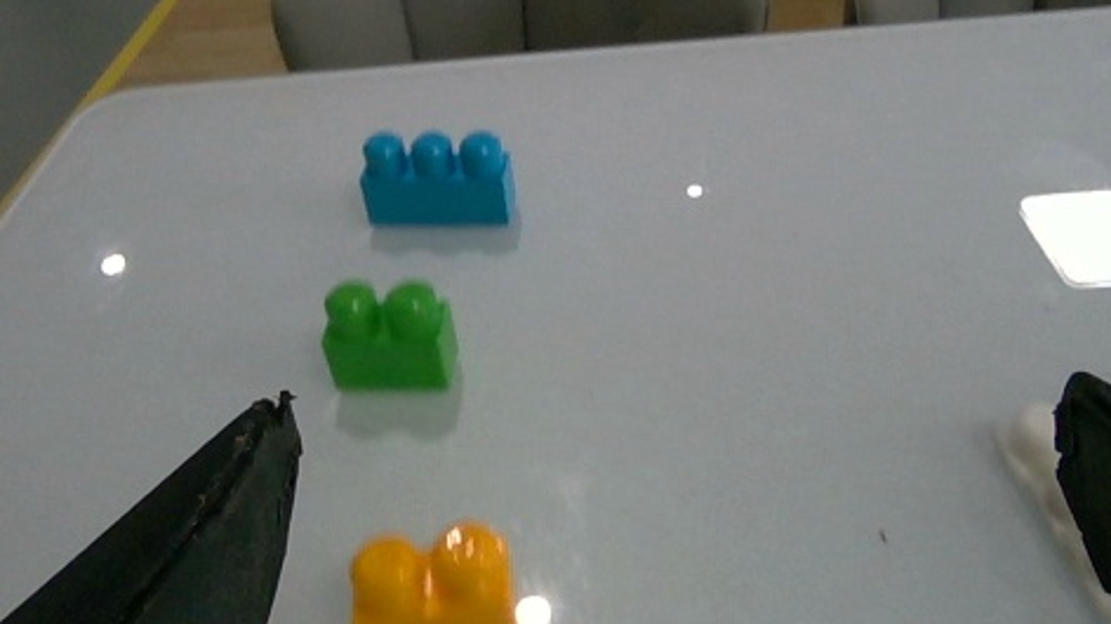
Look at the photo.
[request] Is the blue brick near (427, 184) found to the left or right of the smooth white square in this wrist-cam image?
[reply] left
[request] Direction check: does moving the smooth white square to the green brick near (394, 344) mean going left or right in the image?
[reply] left
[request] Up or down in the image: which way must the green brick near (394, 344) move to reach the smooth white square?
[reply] up
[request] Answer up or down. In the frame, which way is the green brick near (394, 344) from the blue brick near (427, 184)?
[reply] down
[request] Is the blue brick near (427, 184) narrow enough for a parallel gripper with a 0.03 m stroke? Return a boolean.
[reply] false
